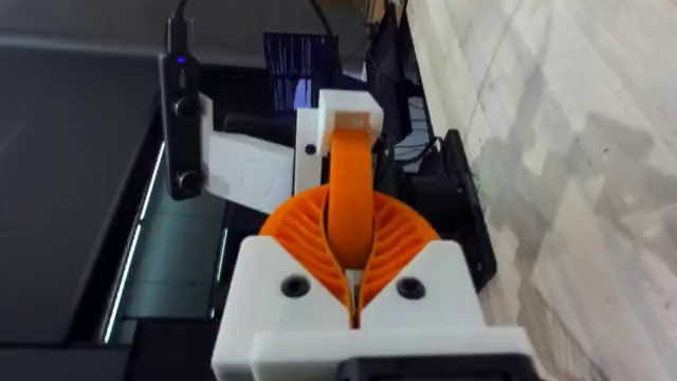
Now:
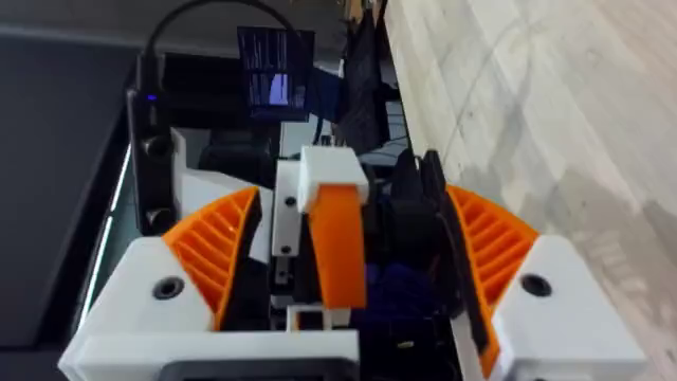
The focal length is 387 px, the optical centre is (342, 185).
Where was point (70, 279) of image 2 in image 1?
[101, 279]
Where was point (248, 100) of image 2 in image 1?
[272, 106]
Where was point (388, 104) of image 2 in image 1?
[411, 101]
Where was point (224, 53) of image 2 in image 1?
[250, 62]
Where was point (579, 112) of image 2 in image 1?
[599, 59]
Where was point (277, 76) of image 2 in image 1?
[301, 82]
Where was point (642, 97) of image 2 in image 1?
[664, 30]
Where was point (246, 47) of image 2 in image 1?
[272, 52]
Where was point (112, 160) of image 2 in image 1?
[143, 165]
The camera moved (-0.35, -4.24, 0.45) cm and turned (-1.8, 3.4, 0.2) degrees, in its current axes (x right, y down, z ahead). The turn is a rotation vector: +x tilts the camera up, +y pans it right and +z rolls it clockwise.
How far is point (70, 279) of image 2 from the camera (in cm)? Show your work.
In image 1: (101, 279)
Lens distortion: small
Without the rotation = (101, 279) rotated by (1.8, -3.4, -0.2) degrees = (70, 271)
Shift in y = 271 − 279 = -8 px, too small to triangulate
Depth by eye ≈ 199.2 cm
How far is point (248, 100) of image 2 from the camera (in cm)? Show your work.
In image 1: (272, 106)
Lens distortion: small
Without the rotation = (272, 106) rotated by (1.8, -3.4, -0.2) degrees = (247, 92)
Shift in y = 92 − 100 = -8 px, too small to triangulate
Depth by eye ≈ 209.7 cm
